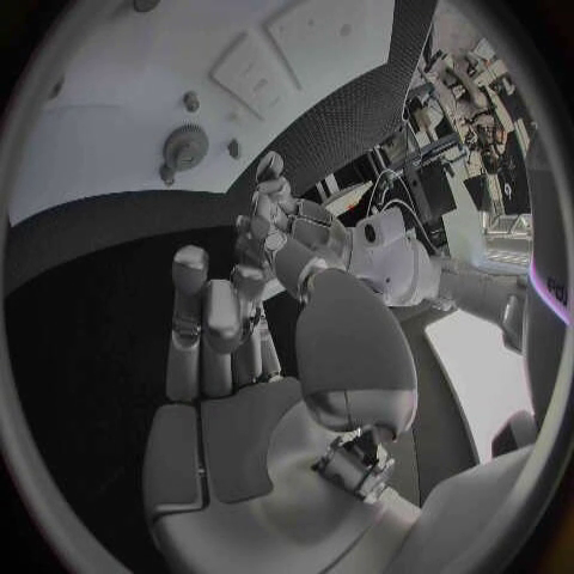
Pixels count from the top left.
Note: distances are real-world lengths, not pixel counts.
As the crow flies, pixel (238, 193) to pixel (185, 148) is 23.5 cm.
Along the camera's viewing axis, pixel (151, 193) is 18.4 cm out.
Of pixel (197, 160) and pixel (185, 148), the one in front from the camera's view is pixel (185, 148).
The distance from the camera to pixel (156, 201) is 20.7 cm.
Pixel (238, 193) sits 37.3 cm from the camera.
